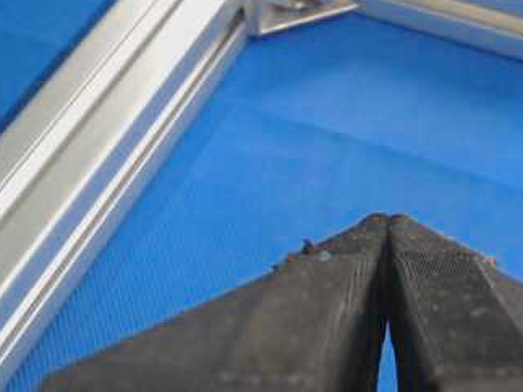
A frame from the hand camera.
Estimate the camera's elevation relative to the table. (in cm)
The lens's height over the table is 22.5 centimetres.
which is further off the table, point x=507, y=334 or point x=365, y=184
The one that's higher is point x=507, y=334.
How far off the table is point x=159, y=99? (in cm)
Point x=159, y=99 is 2.0 centimetres above the table.
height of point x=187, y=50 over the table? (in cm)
Point x=187, y=50 is 2.4 centimetres above the table.
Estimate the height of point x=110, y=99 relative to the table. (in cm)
Measured up from the table, point x=110, y=99 is at 2.2 centimetres.
